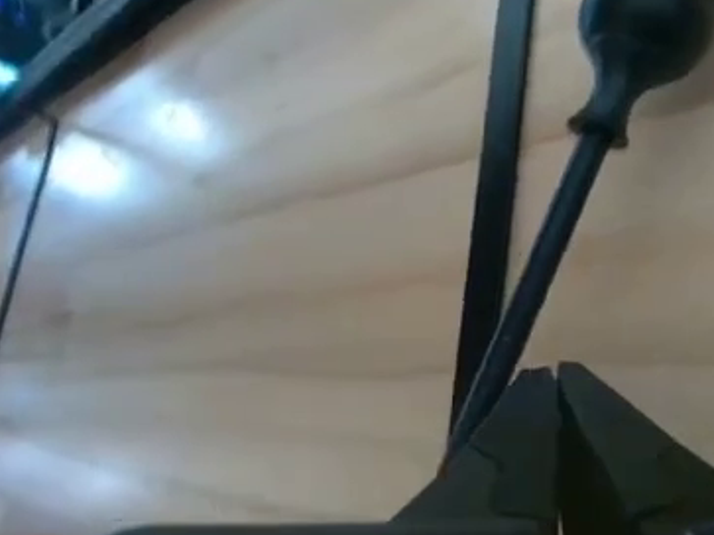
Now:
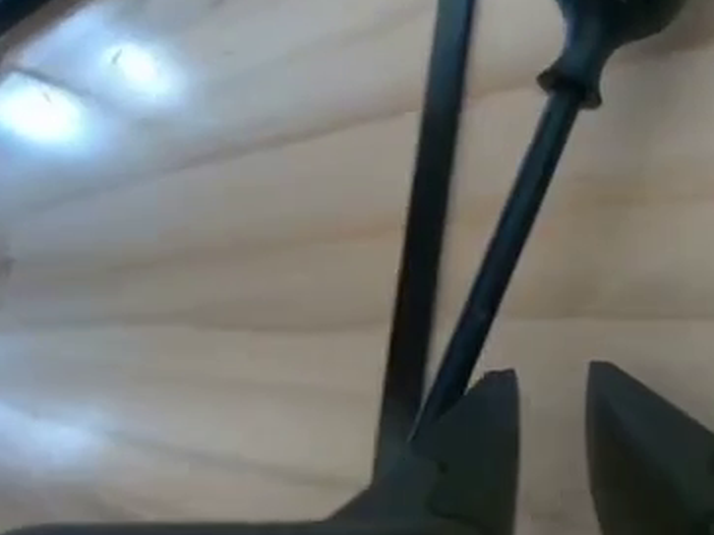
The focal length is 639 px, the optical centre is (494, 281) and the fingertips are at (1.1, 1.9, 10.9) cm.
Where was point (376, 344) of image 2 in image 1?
[439, 394]
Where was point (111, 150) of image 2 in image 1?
[165, 204]
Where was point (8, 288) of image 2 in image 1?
[68, 338]
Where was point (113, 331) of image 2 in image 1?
[168, 379]
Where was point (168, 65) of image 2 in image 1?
[222, 122]
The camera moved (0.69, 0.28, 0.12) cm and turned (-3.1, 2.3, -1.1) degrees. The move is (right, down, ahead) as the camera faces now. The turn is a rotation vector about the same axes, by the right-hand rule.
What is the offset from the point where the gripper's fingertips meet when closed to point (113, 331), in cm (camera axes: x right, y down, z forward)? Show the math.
Match in image 1: (168, 379)
Lens distortion: small
With the camera's turn undone = (168, 379) rotated by (3.1, -2.3, 1.1) degrees = (136, 339)
Parallax in x = 136 - 113 = 23 px
Pixels from centre = 136 - 494 = -358 px
Depth = (focal length * move right - pixels from centre * move ahead) / parallax = (639 * 0.69 - (-358) * 0.12) / 23 = (440.91 - (-42.96)) / 23 = 483.87 / 23 = 21.0 cm
Right of the camera = (x - centre x) * depth / focal length = (113 - 494) * 21.0 / 639 = -12.5 cm
Down from the camera = (y - centre y) * depth / focal length = (331 - 281) * 21.0 / 639 = 1.6 cm
Offset = (right, down, depth) - fingertips = (-12.5, 1.6, 21.0) - (1.1, 1.9, 10.9) = (-13.6, -0.3, 10.1) cm
Between the fingers? no
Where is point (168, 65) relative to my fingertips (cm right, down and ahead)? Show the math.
Match in image 1: (222, 122)
Lens distortion: small
With the camera's turn undone = (222, 122) rotated by (3.1, -2.3, 1.1) degrees = (190, 76)
Parallax in x = 190 - 168 = 22 px
Pixels from centre = 190 - 494 = -304 px
Depth = (focal length * move right - pixels from centre * move ahead) / parallax = (639 * 0.69 - (-304) * 0.12) / 22 = (440.91 - (-36.48)) / 22 = 477.39 / 22 = 21.7 cm
Right of the camera = (x - centre x) * depth / focal length = (168 - 494) * 21.7 / 639 = -11.1 cm
Down from the camera = (y - centre y) * depth / focal length = (65 - 281) * 21.7 / 639 = -7.3 cm
Offset = (right, down, depth) - fingertips = (-11.1, -7.3, 21.7) - (1.1, 1.9, 10.9) = (-12.2, -9.2, 10.8) cm
Between the fingers? no
